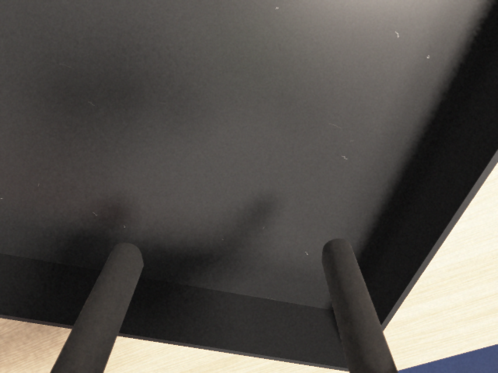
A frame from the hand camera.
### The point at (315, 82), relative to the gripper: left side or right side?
I'm going with right.

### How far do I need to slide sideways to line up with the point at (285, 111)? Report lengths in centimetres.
2.6cm to the right, roughly.

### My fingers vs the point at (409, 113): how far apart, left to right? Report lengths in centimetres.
Looks like 8.9cm to the right.

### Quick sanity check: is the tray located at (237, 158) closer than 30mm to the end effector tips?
No.

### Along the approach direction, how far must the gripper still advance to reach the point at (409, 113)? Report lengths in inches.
Approximately 2.7in.

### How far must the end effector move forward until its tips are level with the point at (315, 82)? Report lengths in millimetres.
70mm forward.

